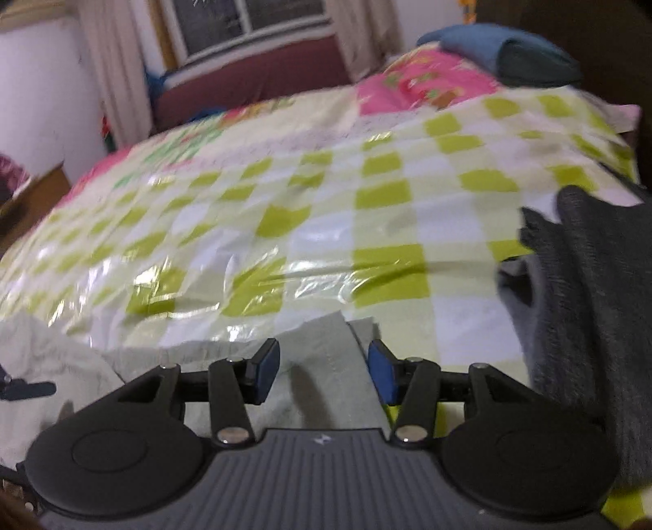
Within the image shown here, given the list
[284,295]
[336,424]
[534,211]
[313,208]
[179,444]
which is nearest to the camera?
[179,444]

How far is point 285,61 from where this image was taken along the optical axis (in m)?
1.721

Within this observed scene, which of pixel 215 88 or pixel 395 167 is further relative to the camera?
pixel 215 88

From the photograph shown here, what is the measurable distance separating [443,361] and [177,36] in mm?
2979

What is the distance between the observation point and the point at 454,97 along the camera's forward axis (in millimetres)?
439

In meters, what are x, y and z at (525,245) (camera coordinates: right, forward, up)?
(0.134, 0.170, 0.021)

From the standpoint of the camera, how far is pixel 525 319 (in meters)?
0.165

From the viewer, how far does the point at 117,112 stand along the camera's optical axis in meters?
1.870

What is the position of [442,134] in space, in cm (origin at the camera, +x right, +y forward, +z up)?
(17.2, 38.4, 20.7)

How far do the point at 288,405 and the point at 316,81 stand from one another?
214.4 cm

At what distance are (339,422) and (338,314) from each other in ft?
0.209

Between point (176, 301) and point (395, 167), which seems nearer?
point (176, 301)

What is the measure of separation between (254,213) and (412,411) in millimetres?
310

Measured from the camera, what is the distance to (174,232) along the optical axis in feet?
1.228

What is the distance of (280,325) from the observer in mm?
209

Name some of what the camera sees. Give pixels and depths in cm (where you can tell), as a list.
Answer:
- pants (326, 346): 16.3 cm
- dark grey folded garment (591, 293)

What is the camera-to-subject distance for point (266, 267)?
258 mm

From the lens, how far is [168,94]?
1.923m
